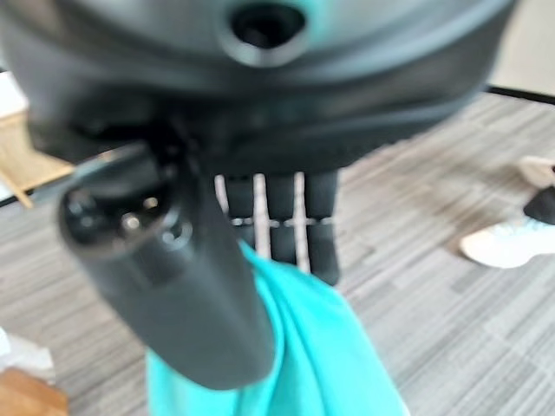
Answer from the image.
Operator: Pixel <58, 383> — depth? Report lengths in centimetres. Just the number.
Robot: 72.9
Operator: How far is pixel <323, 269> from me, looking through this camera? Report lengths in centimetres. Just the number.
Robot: 13.6
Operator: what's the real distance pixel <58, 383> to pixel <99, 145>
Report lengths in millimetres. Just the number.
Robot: 1003
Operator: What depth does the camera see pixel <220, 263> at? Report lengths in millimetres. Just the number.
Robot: 69
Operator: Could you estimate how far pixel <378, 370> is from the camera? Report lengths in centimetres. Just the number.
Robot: 10.7
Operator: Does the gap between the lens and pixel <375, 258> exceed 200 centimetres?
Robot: No.
